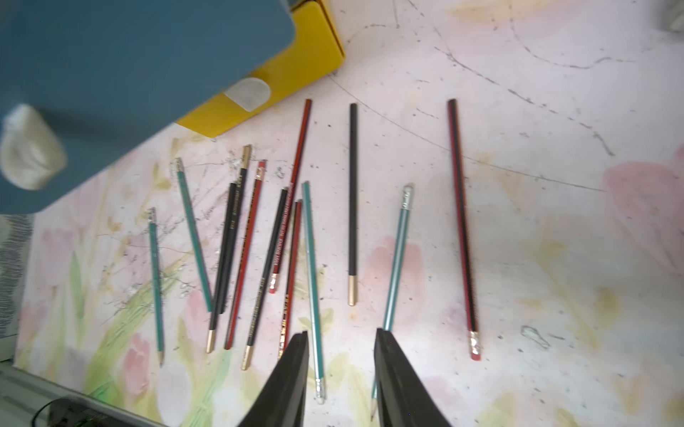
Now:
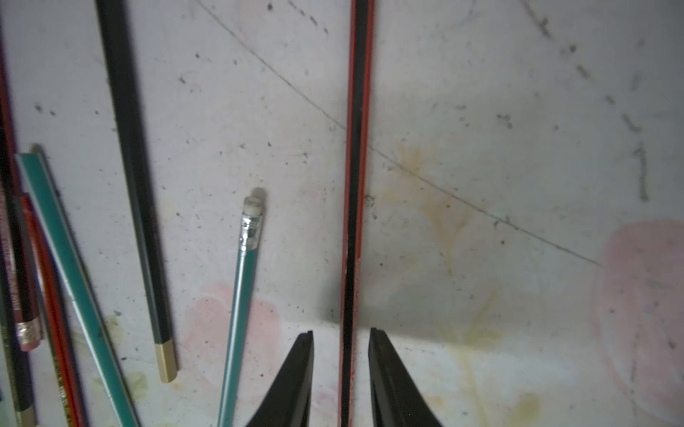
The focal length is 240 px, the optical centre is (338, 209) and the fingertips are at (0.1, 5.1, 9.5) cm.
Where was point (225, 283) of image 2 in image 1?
[390, 237]
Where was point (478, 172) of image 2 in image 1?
[519, 157]
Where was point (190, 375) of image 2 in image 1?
[363, 306]
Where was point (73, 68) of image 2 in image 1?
[329, 149]
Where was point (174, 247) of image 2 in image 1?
[363, 220]
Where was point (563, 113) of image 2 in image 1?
[551, 127]
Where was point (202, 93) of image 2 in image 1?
[384, 148]
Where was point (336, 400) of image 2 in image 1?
[464, 313]
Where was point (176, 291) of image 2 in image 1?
[361, 245]
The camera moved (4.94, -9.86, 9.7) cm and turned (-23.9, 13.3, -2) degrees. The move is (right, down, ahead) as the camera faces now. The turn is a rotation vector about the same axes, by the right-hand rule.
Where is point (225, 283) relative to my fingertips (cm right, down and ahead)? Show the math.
In image 1: (390, 237)
Lens distortion: small
Without the rotation = (390, 237) rotated by (23.9, -13.3, 2) degrees = (334, 135)
Shift in y = 135 − 283 = -148 px
Pixels from centre = 135 − 209 = -74 px
Depth = (focal length × move down − pixels from centre × move ahead) ÷ shift = (240 × (-9.86) − (-74) × 9.7) ÷ (-148) = (-2366.4 − (-717.8)) ÷ (-148) = -1648.6 ÷ (-148) = 11.1 cm
Right of the camera ≈ -5.2 cm
Down from the camera ≈ 3.2 cm
Offset = (right, down, depth) − fingertips = (-5.2, 3.2, 11.1) − (0.1, 5.1, 9.5) = (-5.3, -1.9, 1.6) cm
Is that point where the fingertips would close? no
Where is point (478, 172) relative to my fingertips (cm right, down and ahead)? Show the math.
In image 1: (519, 157)
Lens distortion: small
Without the rotation = (519, 157) rotated by (23.9, -13.3, 2) degrees = (470, 58)
Shift in y = 58 − 172 = -114 px
Pixels from centre = 58 − 209 = -151 px
Depth = (focal length × move down − pixels from centre × move ahead) ÷ shift = (240 × (-9.86) − (-151) × 9.7) ÷ (-114) = (-2366.4 − (-1464.7)) ÷ (-114) = -901.7 ÷ (-114) = 7.9 cm
Right of the camera = (x − centre x) × depth ÷ focal length = (478 − 338) × 7.9 ÷ 240 = 4.6 cm
Down from the camera = (y − centre y) × depth ÷ focal length = (172 − 209) × 7.9 ÷ 240 = -1.2 cm
Offset = (right, down, depth) − fingertips = (4.6, -1.2, 7.9) − (0.1, 5.1, 9.5) = (4.5, -6.3, -1.6) cm
Is that point where the fingertips would close? no
